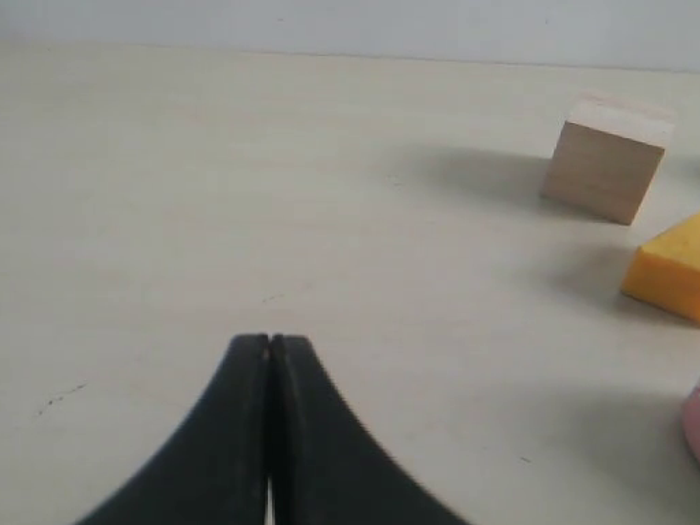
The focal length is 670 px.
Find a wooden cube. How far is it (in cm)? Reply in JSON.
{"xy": [614, 140], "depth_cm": 42.6}
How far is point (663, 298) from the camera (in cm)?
37.8
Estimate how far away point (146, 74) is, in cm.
61.6
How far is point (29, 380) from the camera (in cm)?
33.0
